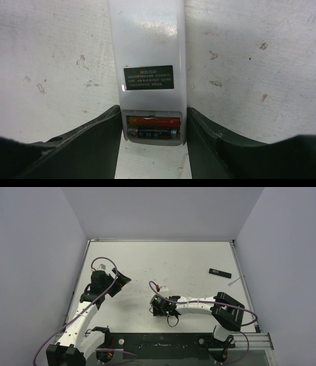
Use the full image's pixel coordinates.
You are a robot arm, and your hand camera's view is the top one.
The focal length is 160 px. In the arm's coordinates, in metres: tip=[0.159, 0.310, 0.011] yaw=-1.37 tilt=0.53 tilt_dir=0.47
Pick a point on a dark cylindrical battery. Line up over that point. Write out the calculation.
Dark cylindrical battery: pixel (155, 133)
Going straight down, the gripper lands at: (153, 108)
Gap right in the picture ≈ 0.007 m
Gap up in the picture ≈ -0.001 m
Picture right, in the arm's axes = (cos(yaw), sin(yaw)) = (cos(-1.37), sin(-1.37)) = (0.199, -0.980)
Picture up, in the arm's axes = (-sin(yaw), cos(yaw)) = (0.980, 0.199)
Move = gap right × picture right + gap up × picture up = 0.007 × (0.199, -0.980) + (-0.001) × (0.980, 0.199) = (0.000, -0.007) m
Goal = tip + move = (0.159, 0.310) + (0.000, -0.007) = (0.159, 0.303) m
Length of the move = √(0.000² + (-0.007)²) = 0.007 m
Lined up to begin with (within 0.02 m)? 0.007 < 0.02, so yes
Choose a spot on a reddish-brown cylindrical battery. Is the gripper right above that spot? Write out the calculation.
Reddish-brown cylindrical battery: pixel (153, 121)
Going straight down, the gripper lands at: (153, 108)
Gap right in the picture ≈ 0.005 m
Gap up in the picture ≈ 0.006 m (measured parallel to the ground, though from here the point appears below the landing spot)
Picture right, in the arm's axes = (cos(yaw), sin(yaw)) = (cos(-1.37), sin(-1.37)) = (0.199, -0.980)
Picture up, in the arm's axes = (-sin(yaw), cos(yaw)) = (0.980, 0.199)
Move = gap right × picture right + gap up × picture up = 0.005 × (0.199, -0.980) + 0.006 × (0.980, 0.199) = (0.007, -0.004) m
Goal = tip + move = (0.159, 0.310) + (0.007, -0.004) = (0.166, 0.306) m
Length of the move = √(0.007² + (-0.004)²) = 0.008 m
Lined up (within 0.02 m)? 0.008 < 0.02, so yes
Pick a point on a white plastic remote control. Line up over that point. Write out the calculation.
White plastic remote control: pixel (149, 41)
Going straight down, the gripper lands at: (153, 108)
Gap right in the picture ≈ 0.001 m
Gap up in the picture ≈ 0.062 m
Picture right, in the arm's axes = (cos(yaw), sin(yaw)) = (cos(-1.37), sin(-1.37)) = (0.199, -0.980)
Picture up, in the arm's axes = (-sin(yaw), cos(yaw)) = (0.980, 0.199)
Move = gap right × picture right + gap up × picture up = 0.001 × (0.199, -0.980) + 0.062 × (0.980, 0.199) = (0.061, 0.011) m
Goal = tip + move = (0.159, 0.310) + (0.061, 0.011) = (0.220, 0.321) m
Length of the move = √(0.061² + 0.011²) = 0.062 m
Lined up to begin with (within 0.02 m)? 0.062 ≥ 0.02, so no
